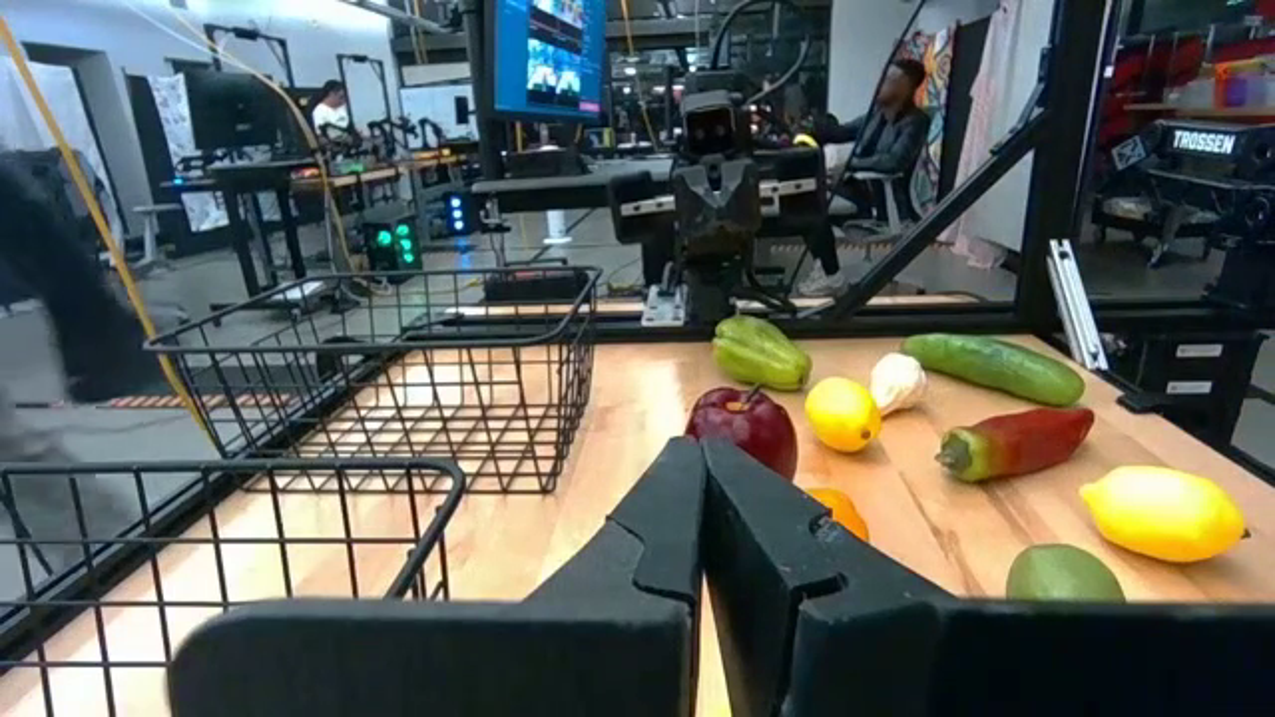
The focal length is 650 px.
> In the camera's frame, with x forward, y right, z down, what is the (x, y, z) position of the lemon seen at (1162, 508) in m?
(0.341, 0.278, 0.077)
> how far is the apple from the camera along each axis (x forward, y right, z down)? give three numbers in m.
(0.384, 0.057, 0.030)
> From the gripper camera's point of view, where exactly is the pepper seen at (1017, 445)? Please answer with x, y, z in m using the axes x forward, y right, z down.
(0.436, 0.254, 0.055)
